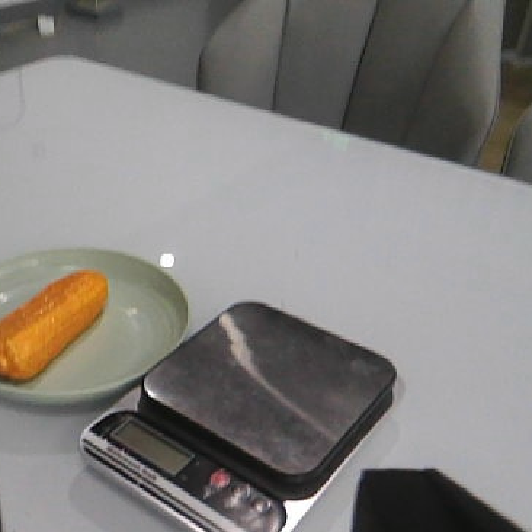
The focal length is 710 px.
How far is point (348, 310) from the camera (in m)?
0.63
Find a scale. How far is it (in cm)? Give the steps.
Pixel: (233, 435)
Edge pixels: (168, 357), (329, 481)
Size in pixels = √((329 − 168)² + (481 − 357)²) = 203 px
Physical size ≈ 14.0 cm
Distance = focal length × physical size ÷ size in pixels = 710 × 14.0 ÷ 203 = 49.0 cm
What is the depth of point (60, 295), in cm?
55.7
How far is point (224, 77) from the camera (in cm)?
121.9
